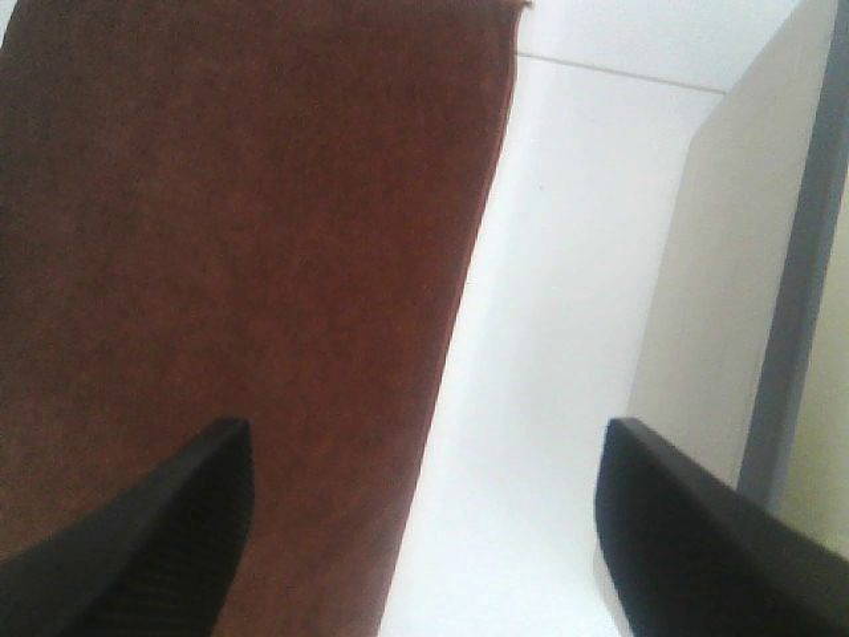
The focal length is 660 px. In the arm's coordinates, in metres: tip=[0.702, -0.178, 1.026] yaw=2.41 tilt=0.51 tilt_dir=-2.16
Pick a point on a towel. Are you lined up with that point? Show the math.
Towel: at (227, 266)
Going straight down, the gripper lands at: (448, 412)
Error right in the image ≈ -0.133 m
Error up in the image ≈ 0.086 m
Image right, in the arm's axes = (cos(yaw), sin(yaw)) = (cos(2.41), sin(2.41)) = (-0.744, 0.668)
Image up, in the arm's axes = (-sin(yaw), cos(yaw)) = (-0.668, -0.744)
Move = error right · image right + error up · image up = -0.133 · (-0.744, 0.668) + 0.086 · (-0.668, -0.744) = (0.042, -0.153) m
New position = tip + move = (0.702, -0.178) + (0.042, -0.153) = (0.744, -0.331) m
Distance to move = √(0.042² + (-0.153)²) = 0.159 m
Lined up (within 0.02 m)? 0.159 ≥ 0.02, so no
